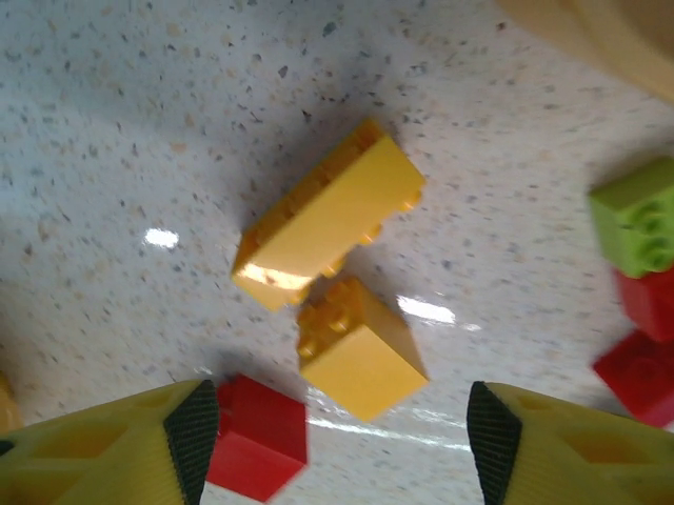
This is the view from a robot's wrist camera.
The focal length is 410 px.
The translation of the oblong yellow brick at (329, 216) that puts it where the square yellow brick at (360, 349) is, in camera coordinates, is 1.0 cm right, 4.4 cm down and 2.4 cm forward.
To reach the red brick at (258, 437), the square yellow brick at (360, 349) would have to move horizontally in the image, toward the left.
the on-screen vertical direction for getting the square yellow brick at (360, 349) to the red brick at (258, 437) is down
